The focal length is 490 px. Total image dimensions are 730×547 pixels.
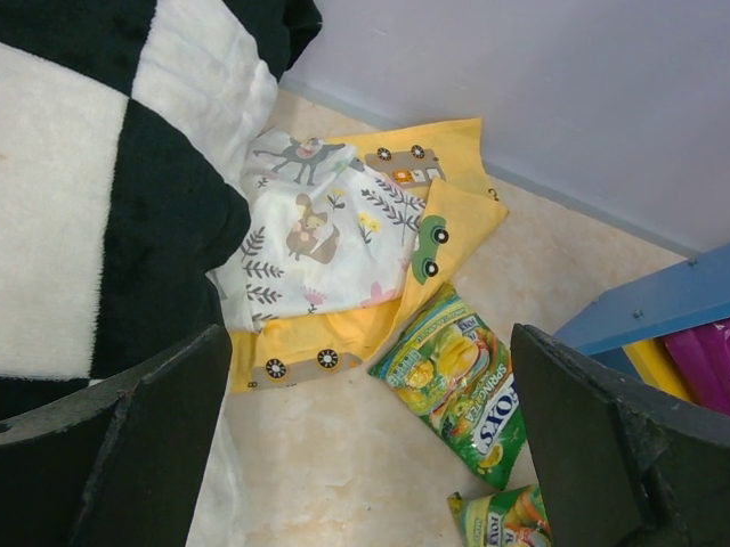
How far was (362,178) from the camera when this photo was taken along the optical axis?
534 millimetres

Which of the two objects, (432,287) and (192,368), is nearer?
(192,368)

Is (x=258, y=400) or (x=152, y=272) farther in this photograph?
(x=258, y=400)

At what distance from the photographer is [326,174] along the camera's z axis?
478 millimetres

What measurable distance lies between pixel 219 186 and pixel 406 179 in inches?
11.02

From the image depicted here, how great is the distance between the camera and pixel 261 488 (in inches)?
15.65

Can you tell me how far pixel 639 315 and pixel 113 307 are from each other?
0.43 meters

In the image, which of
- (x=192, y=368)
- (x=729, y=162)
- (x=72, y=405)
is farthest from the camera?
(x=729, y=162)

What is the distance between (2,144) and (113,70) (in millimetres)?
72

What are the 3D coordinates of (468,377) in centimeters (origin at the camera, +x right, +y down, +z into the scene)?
(10.1, 10.2, 48.2)

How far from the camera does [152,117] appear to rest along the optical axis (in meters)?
0.27

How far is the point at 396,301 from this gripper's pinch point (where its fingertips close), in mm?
358

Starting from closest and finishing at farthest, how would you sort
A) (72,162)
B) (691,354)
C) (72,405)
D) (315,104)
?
(72,405), (72,162), (691,354), (315,104)

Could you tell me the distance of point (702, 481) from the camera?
0.208ft

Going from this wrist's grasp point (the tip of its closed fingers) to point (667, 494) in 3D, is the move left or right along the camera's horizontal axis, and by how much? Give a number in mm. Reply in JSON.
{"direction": "right", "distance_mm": 43}

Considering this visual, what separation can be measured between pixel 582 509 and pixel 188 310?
0.23 m

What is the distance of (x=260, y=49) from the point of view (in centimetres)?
42.0

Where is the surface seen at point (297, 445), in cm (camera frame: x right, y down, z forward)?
(-5.8, 14.7, 42.2)

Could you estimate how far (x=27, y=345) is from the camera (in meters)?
0.20

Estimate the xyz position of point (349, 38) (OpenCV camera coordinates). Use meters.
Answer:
(-0.017, -0.255, 0.531)

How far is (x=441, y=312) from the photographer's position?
49.8cm

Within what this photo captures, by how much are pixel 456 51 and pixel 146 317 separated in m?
0.44

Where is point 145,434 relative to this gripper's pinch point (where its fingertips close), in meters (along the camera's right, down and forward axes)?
(-0.043, 0.011, -0.056)

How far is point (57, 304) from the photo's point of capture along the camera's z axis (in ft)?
0.70

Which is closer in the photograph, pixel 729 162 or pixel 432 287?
pixel 432 287

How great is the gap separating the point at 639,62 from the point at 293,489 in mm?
549

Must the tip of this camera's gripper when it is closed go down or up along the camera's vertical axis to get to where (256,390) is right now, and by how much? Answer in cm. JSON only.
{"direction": "down", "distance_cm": 8.0}
